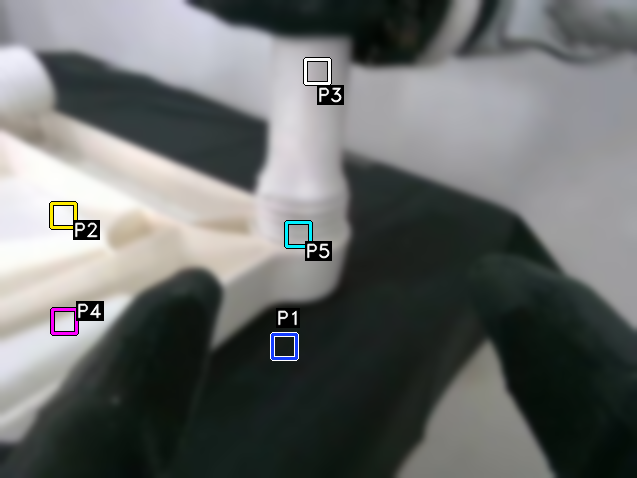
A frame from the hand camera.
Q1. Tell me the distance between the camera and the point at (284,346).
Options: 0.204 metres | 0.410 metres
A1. 0.204 metres

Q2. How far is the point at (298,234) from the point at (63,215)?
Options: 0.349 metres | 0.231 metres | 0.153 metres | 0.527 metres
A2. 0.153 metres

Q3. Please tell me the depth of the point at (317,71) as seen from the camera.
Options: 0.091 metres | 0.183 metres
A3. 0.183 metres

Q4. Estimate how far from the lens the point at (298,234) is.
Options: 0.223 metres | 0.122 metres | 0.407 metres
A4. 0.223 metres

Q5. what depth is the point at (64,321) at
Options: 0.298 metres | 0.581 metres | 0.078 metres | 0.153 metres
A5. 0.153 metres

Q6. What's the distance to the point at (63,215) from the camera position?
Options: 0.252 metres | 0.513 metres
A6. 0.252 metres

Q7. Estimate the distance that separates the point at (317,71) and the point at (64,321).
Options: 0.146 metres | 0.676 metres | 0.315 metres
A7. 0.146 metres

